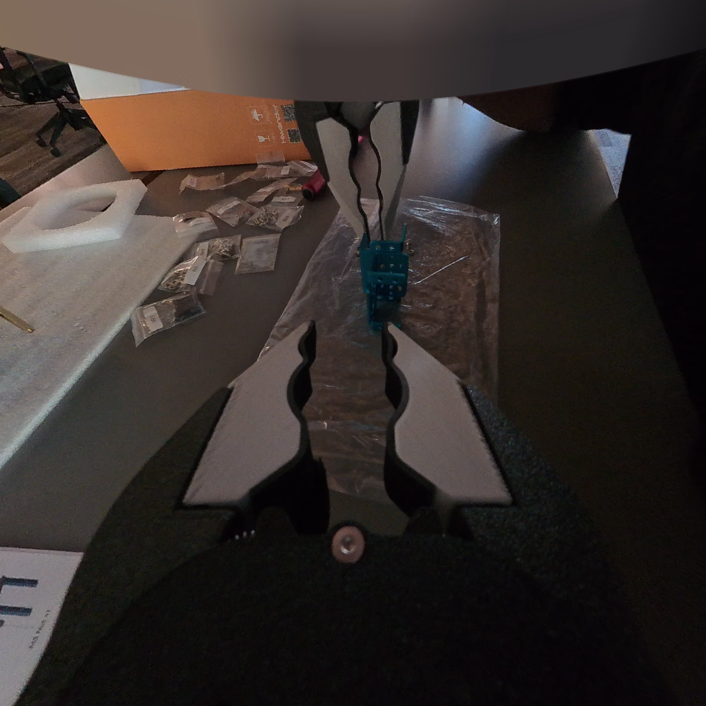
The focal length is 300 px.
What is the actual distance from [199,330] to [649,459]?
32.2cm

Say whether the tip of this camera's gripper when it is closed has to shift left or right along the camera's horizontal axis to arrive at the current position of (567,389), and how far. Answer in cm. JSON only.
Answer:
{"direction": "right", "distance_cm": 14.3}

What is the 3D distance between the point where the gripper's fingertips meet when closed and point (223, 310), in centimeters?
16.2

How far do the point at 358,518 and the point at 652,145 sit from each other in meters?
0.378

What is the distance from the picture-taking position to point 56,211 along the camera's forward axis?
365 millimetres

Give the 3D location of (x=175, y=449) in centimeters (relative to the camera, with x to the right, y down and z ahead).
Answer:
(-4.4, 2.4, 7.3)

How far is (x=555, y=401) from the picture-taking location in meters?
0.193

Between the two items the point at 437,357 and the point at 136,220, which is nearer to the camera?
the point at 437,357

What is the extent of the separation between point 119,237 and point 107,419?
231 millimetres

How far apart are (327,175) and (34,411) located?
283 mm

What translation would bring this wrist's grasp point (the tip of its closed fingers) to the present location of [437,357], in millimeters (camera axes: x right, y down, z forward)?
(63, 18, 66)

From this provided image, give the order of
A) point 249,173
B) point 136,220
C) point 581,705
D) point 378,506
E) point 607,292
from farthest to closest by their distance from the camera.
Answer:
1. point 249,173
2. point 136,220
3. point 607,292
4. point 378,506
5. point 581,705

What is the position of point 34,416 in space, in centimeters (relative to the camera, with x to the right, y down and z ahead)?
(-22.7, 4.5, 21.1)

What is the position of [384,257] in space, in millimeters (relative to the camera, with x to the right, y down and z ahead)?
(23, -70, 217)

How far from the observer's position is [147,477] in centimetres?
6.6

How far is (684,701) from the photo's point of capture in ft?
0.389

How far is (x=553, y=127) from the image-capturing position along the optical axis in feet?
1.309

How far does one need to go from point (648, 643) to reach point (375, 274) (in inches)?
9.18

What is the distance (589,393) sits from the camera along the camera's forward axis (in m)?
0.194

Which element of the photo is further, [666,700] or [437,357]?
[437,357]

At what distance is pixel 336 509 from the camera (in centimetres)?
16.7

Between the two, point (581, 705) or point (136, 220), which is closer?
point (581, 705)

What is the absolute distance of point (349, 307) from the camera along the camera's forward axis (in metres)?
0.253

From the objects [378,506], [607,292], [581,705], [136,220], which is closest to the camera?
[581,705]

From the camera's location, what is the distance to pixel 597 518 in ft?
0.510

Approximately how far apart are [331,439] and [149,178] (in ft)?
1.570

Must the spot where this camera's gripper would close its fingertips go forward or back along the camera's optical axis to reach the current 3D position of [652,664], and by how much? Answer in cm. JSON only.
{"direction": "back", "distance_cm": 11.0}
